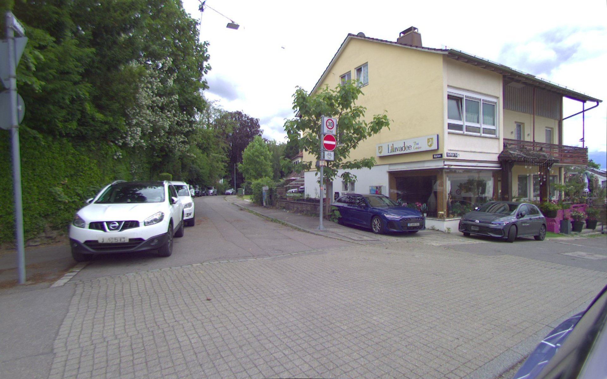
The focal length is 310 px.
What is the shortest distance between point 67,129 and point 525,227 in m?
15.0

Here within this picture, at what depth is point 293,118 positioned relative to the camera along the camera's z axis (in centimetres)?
1277

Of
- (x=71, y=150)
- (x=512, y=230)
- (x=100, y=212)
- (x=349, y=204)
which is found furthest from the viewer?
(x=349, y=204)

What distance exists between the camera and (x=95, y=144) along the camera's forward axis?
30.6ft

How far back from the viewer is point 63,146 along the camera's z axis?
8.15 metres

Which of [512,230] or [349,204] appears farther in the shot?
[349,204]

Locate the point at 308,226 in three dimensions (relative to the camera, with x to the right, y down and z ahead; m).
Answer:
(0.35, 1.44, 11.65)

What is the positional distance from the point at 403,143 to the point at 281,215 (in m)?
6.56

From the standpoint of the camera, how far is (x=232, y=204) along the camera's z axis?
24.9 m

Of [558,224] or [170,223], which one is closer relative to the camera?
[170,223]

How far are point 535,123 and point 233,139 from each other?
220 feet

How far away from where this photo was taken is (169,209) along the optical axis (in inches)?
271

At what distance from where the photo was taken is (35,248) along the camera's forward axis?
7404 mm

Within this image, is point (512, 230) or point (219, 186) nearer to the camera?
point (512, 230)

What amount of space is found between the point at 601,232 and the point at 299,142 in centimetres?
1813

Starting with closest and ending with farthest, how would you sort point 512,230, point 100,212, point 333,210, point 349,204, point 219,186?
point 100,212, point 512,230, point 349,204, point 333,210, point 219,186

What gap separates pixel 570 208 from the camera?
18.1 m

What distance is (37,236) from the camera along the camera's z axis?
25.1 feet

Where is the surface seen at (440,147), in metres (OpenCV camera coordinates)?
(5.84, -1.52, 12.98)

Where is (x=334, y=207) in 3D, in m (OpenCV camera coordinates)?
(1.52, 0.89, 13.80)

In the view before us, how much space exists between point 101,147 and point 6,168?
296 cm

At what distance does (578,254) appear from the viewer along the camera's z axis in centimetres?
890

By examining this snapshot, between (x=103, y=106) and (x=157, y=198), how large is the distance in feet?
12.1
